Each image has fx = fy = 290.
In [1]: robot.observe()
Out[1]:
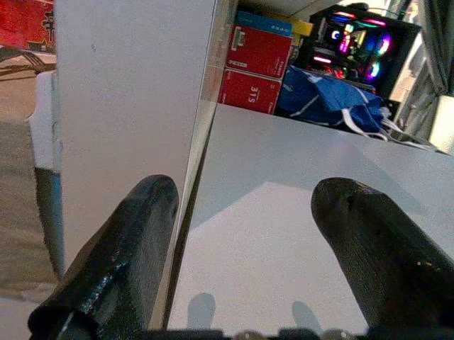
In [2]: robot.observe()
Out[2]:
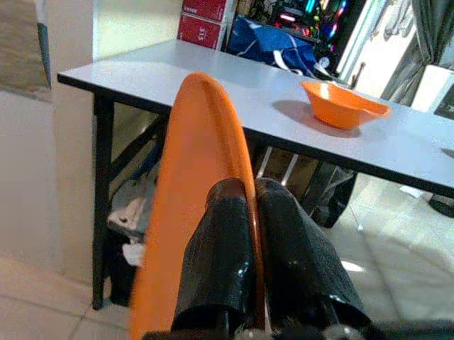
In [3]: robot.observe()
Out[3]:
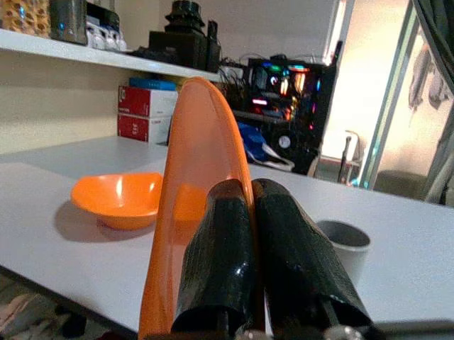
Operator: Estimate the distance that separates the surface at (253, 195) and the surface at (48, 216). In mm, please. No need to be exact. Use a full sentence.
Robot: The estimated distance from the surface at (48, 216) to the surface at (253, 195) is 491 millimetres.
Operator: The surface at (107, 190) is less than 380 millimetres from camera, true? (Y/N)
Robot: N
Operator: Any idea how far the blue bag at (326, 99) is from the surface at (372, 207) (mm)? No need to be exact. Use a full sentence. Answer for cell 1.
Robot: The distance separating the blue bag at (326, 99) and the surface at (372, 207) is roughly 841 millimetres.
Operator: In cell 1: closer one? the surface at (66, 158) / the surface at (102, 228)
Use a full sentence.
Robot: Out of the surface at (66, 158) and the surface at (102, 228), closest to the camera is the surface at (102, 228).
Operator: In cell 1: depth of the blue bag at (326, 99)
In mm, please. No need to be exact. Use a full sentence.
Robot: The blue bag at (326, 99) lies at roughly 848 millimetres from the camera.
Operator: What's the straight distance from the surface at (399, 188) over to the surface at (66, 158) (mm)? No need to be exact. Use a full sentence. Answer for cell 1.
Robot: As the crow flies, the surface at (399, 188) to the surface at (66, 158) is 524 millimetres.
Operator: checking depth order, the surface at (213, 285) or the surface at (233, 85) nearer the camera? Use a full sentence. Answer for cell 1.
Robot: Of the surface at (213, 285) and the surface at (233, 85), the camera is closer to the surface at (213, 285).
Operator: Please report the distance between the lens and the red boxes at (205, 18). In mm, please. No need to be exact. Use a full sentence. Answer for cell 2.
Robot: In camera coordinates, the red boxes at (205, 18) has a depth of 1059 millimetres.
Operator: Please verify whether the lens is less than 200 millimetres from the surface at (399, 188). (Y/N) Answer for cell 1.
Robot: N
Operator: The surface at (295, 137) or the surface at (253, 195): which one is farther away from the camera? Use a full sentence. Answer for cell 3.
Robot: Given the surface at (295, 137) and the surface at (253, 195), the farther one from the lens is the surface at (295, 137).
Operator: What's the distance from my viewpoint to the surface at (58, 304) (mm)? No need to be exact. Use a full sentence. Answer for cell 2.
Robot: Seen from the camera, the surface at (58, 304) lies at a depth of 849 millimetres.
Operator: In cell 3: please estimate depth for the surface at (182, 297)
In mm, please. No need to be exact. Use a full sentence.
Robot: Measured from the camera, the surface at (182, 297) is 64 millimetres away.
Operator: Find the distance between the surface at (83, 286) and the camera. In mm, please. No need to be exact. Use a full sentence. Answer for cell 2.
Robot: The distance between the lens and the surface at (83, 286) is 905 millimetres.
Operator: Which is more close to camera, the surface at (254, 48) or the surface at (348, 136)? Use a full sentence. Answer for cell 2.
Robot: In the depth comparison of the surface at (254, 48) and the surface at (348, 136), the closer one is the surface at (348, 136).
